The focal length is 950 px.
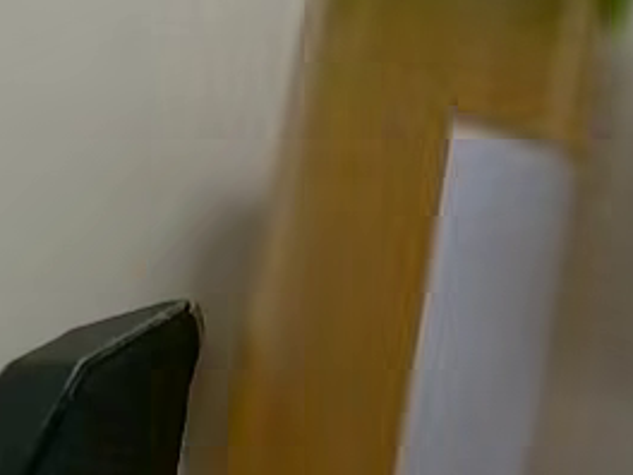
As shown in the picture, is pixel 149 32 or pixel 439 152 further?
pixel 149 32

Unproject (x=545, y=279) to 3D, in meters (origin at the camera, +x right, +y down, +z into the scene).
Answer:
(0.021, 0.004, 0.086)

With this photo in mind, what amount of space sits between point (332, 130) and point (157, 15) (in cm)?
4.3

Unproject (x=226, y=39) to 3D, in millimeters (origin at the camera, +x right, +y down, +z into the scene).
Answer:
(-10, -23, 115)

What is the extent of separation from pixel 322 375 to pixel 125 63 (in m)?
0.055

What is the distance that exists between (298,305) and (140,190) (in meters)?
0.039

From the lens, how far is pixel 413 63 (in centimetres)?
8.0

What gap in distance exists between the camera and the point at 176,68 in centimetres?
11.5

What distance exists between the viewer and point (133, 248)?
0.113 meters

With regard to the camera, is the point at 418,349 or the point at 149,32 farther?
the point at 149,32

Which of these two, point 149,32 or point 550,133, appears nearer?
point 550,133

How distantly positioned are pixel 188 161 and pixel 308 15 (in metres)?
0.029

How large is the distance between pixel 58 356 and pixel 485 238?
1.43 inches

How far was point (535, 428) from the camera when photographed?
92 mm

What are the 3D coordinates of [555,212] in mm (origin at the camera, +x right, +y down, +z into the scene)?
(21, -2, 83)

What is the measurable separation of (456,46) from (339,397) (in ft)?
0.102

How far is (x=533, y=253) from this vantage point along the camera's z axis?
81 mm

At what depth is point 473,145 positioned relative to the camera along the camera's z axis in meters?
0.079

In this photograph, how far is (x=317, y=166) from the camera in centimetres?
8.3

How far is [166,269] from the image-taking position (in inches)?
4.38

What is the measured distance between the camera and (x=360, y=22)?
83 millimetres
